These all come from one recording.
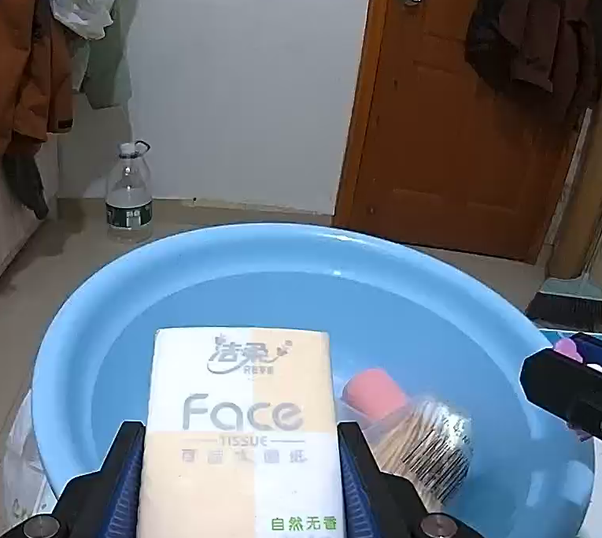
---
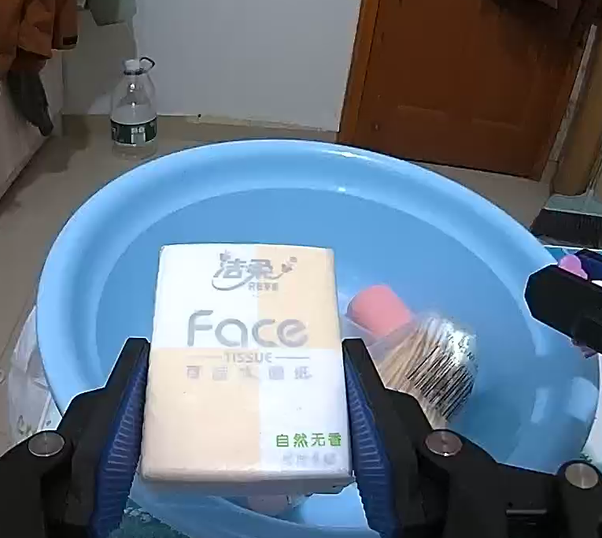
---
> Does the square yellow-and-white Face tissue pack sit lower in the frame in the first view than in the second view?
Yes.
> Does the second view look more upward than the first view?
No.
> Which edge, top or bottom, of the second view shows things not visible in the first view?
Bottom.
